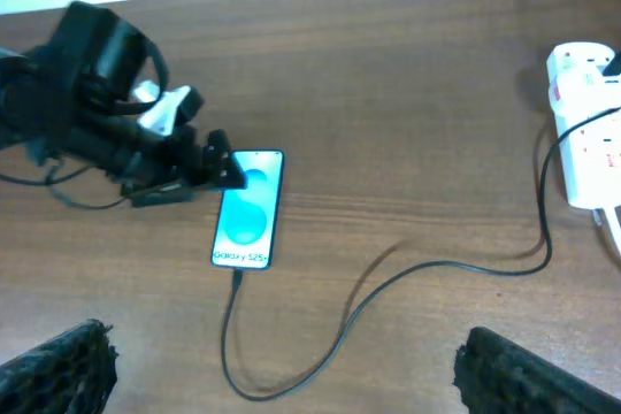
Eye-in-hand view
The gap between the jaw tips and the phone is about 376 millimeters.
